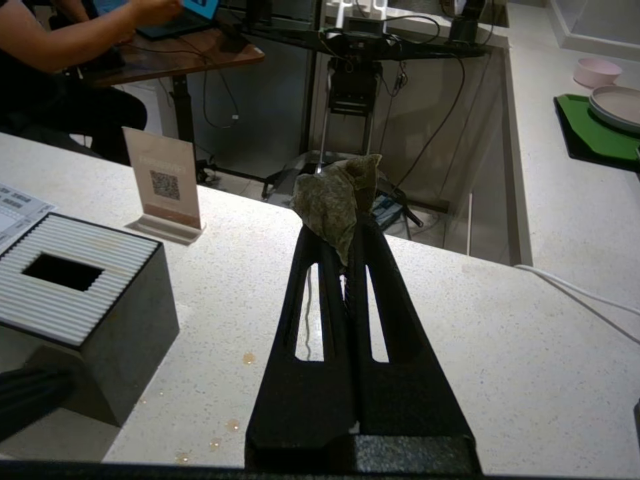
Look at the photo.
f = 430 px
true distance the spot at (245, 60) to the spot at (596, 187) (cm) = 91.5
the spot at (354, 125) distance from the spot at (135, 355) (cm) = 123.3
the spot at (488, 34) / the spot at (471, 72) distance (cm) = 11.8
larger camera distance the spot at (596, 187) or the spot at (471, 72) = spot at (471, 72)
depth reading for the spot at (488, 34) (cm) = 135.7
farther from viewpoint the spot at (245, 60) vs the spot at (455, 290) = spot at (245, 60)
